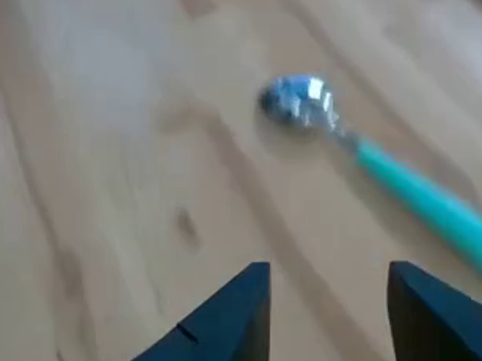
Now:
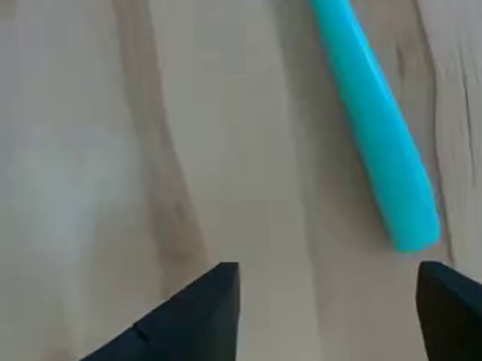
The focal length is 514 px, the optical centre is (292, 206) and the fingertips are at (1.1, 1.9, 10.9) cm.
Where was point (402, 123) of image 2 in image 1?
[462, 207]
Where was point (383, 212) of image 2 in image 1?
[478, 266]
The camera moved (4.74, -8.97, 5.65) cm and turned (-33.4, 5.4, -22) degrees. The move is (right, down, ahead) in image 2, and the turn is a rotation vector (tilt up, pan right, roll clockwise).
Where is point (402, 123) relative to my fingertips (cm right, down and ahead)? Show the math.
Same point in image 1: (462, 207)
Lens distortion: small
Corrected for the turn = (462, 207) rotated by (33.4, -5.4, 22) degrees = (479, -48)
Parallax in y = -48 − 123 = -171 px
Pixels from centre = -48 − 206 = -254 px
Depth = (focal length × move down − pixels from centre × move ahead) ÷ parallax = (514 × (-8.97) − (-254) × 5.65) ÷ (-171) = (-4610.58 − (-1435.1)) ÷ (-171) = -3175.48 ÷ (-171) = 18.6 cm
Right of the camera = (x − centre x) × depth ÷ focal length = (402 − 292) × 18.6 ÷ 514 = 4.0 cm
Down from the camera = (y − centre y) × depth ÷ focal length = (123 − 206) × 18.6 ÷ 514 = -3.0 cm
From the fingertips = (right, down, depth) − fingertips = (4.0, -3.0, 18.6) − (1.1, 1.9, 10.9) = (2.9, -4.9, 7.7) cm
Between the fingers? no
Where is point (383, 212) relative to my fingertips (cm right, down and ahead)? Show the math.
Same point in image 1: (478, 266)
Lens distortion: small
Corrected for the turn = (478, 266) rotated by (33.4, -5.4, 22) degrees = (458, 22)
Parallax in y = 22 − 212 = -190 px
Pixels from centre = 22 − 206 = -184 px
Depth = (focal length × move down − pixels from centre × move ahead) ÷ parallax = (514 × (-8.97) − (-184) × 5.65) ÷ (-190) = (-4610.58 − (-1039.6)) ÷ (-190) = -3570.98 ÷ (-190) = 18.8 cm
Right of the camera = (x − centre x) × depth ÷ focal length = (383 − 292) × 18.8 ÷ 514 = 3.3 cm
Down from the camera = (y − centre y) × depth ÷ focal length = (212 − 206) × 18.8 ÷ 514 = 0.2 cm
From the fingertips = (right, down, depth) − fingertips = (3.3, 0.2, 18.8) − (1.1, 1.9, 10.9) = (2.2, -1.7, 7.9) cm
Between the fingers? no
